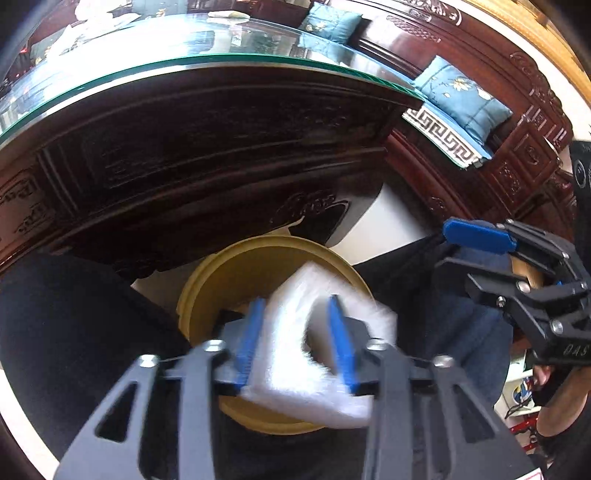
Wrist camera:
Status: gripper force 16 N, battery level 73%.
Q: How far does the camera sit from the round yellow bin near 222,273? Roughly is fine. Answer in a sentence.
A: The z-distance from the camera to the round yellow bin near 222,273 is 12 inches.
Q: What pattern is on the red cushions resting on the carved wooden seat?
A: The cushions are blue rather than red, and they bear a floral pattern.
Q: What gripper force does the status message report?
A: The reported gripper force is 16 N.
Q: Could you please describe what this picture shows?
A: A gripper with blue-tipped jaws holds a crumpled, translucent white material above a round yellow bin, beside a dark carved wooden table with a glass top.
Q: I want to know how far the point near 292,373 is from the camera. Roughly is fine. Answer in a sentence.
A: The camera sees the point near 292,373 at a depth of 3 inches.
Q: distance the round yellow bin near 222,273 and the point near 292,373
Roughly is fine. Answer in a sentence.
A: The Euclidean distance from the round yellow bin near 222,273 to the point near 292,373 measures 10 inches.
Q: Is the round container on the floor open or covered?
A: Open at the top.
